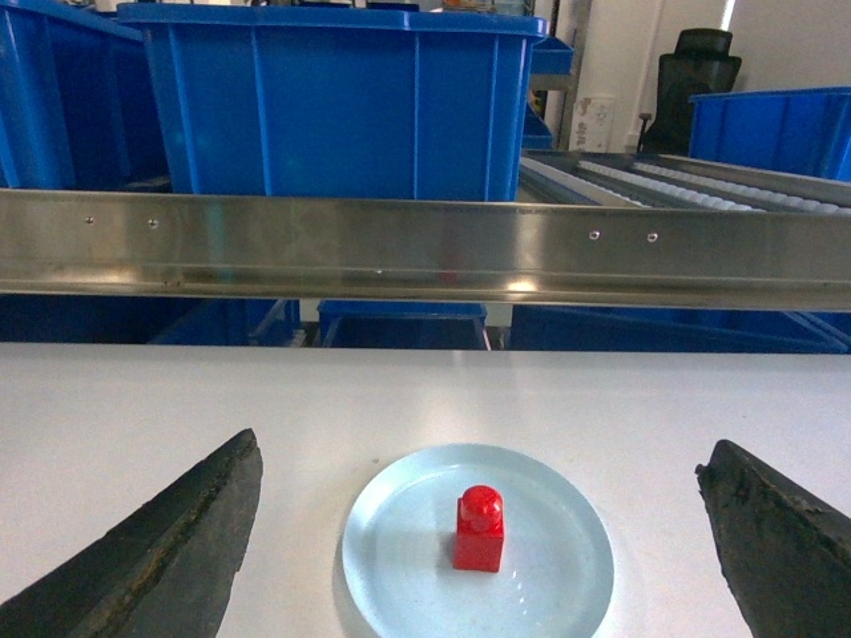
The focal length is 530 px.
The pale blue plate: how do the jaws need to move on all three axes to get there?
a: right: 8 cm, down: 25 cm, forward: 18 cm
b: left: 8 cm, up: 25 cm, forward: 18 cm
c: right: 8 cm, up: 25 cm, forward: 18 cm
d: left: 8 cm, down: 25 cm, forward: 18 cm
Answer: a
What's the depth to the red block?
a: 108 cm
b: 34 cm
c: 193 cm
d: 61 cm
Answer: b
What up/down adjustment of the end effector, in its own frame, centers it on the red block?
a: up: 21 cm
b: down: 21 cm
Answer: b
